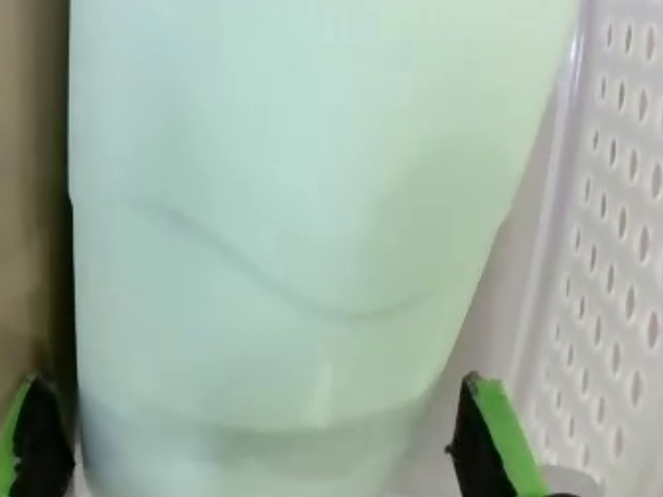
When point (125,117) and point (336,480) are compared by distance to the camera, the closer is point (125,117).
When point (158,62) and point (14,432) are compared by distance to the camera, the closer is point (158,62).
From the viewpoint of this photo, point (364,247) is 94 mm away.
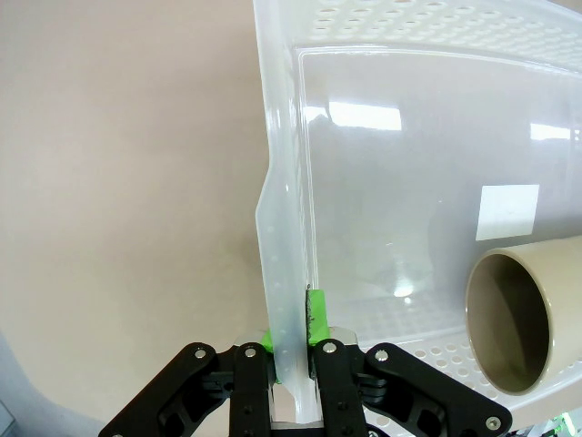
When point (155,190) and point (75,276) are compared by distance to the camera, the closer is point (155,190).
From the viewpoint of this photo, point (71,283) is 250 mm away.
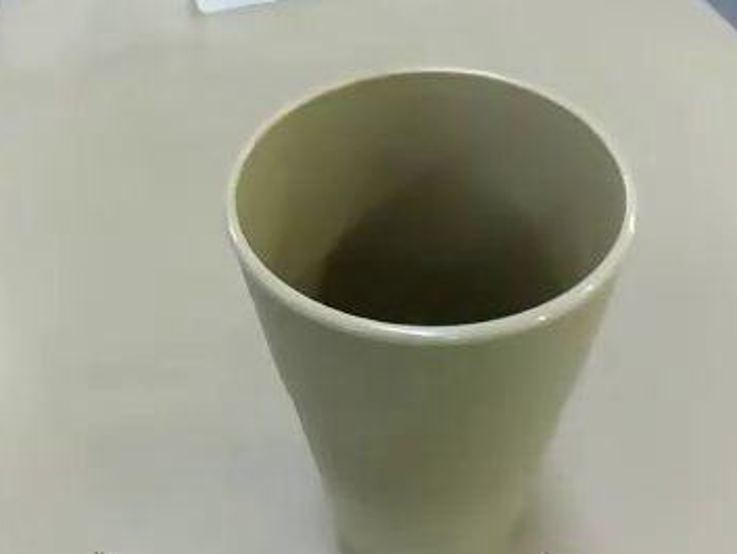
When point (168,379) and point (132,120) are compared by distance to the camera, the closer is point (168,379).
From the viewpoint of this photo, point (207,494) is 281 mm away.
